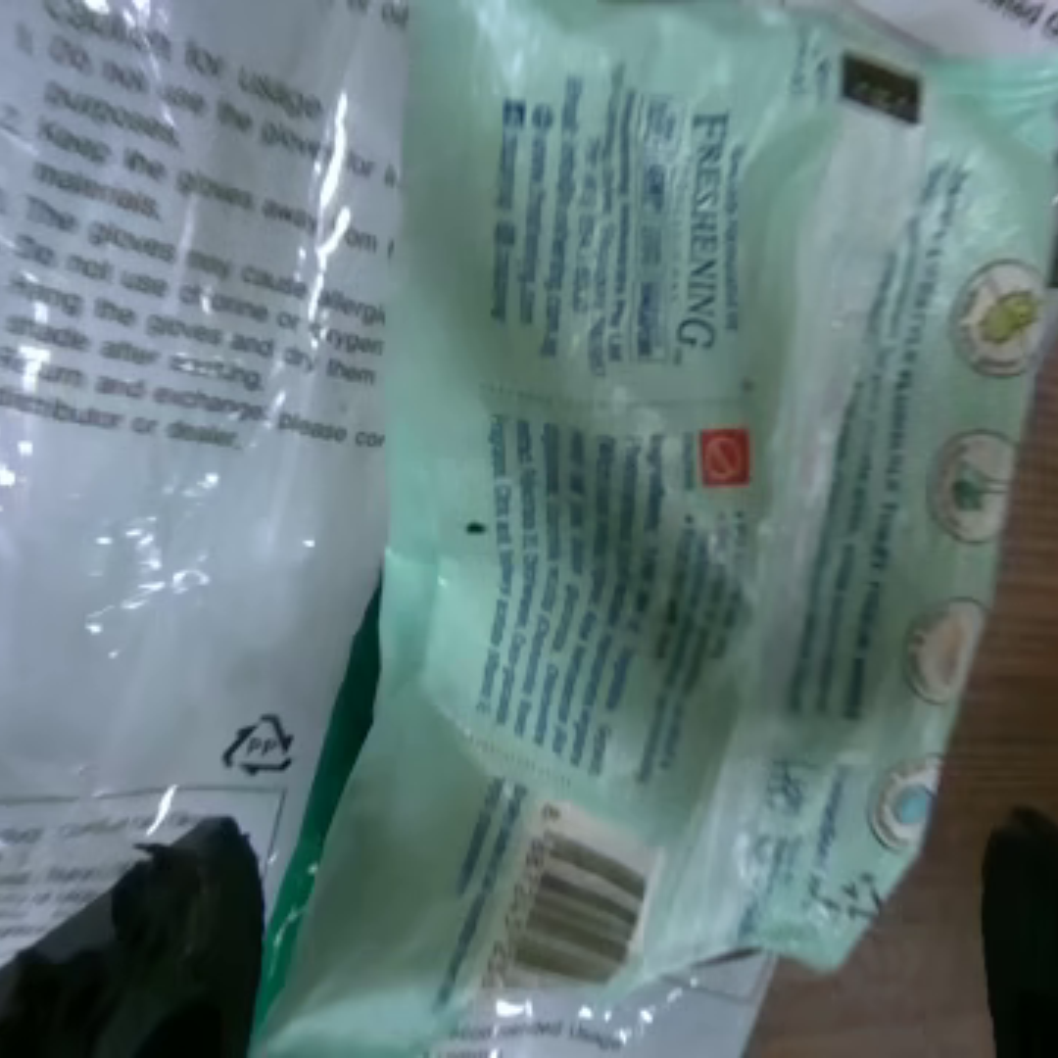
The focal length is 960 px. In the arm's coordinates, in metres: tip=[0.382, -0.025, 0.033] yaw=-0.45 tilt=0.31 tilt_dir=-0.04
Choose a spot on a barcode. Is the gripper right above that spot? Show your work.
Barcode: at (580, 894)
Going straight down, the gripper lands at: (615, 813)
Offset right in the image ~ -0.005 m
Offset up in the image ~ -0.009 m
Image right, in the arm's axes = (cos(yaw), sin(yaw)) = (cos(-0.45), sin(-0.45)) = (0.900, -0.435)
Image up, in the arm's axes = (-sin(yaw), cos(yaw)) = (0.435, 0.900)
Move = offset right * image right + offset up * image up = -0.005 * (0.900, -0.435) + (-0.009) * (0.435, 0.900) = (-0.008, -0.006) m
Goal = tip + move = (0.382, -0.025) + (-0.008, -0.006) = (0.374, -0.031) m
Distance to move = sqrt((-0.008)**2 + (-0.006)**2) = 0.010 m
Lined up (within 0.02 m)? 0.010 < 0.02, so yes
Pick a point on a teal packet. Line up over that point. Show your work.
Teal packet: at (733, 230)
Going straight down, the gripper lands at: (615, 813)
Offset right in the image ~ 0.011 m
Offset up in the image ~ 0.060 m
Image right, in the arm's axes = (cos(yaw), sin(yaw)) = (cos(-0.45), sin(-0.45)) = (0.900, -0.435)
Image up, in the arm's axes = (-sin(yaw), cos(yaw)) = (0.435, 0.900)
Move = offset right * image right + offset up * image up = 0.011 * (0.900, -0.435) + 0.060 * (0.435, 0.900) = (0.036, 0.049) m
Goal = tip + move = (0.382, -0.025) + (0.036, 0.049) = (0.418, 0.024) m
Distance to move = sqrt(0.036**2 + 0.049**2) = 0.061 m
Lined up to begin with (within 0.02 m)? 0.061 >= 0.02, so no
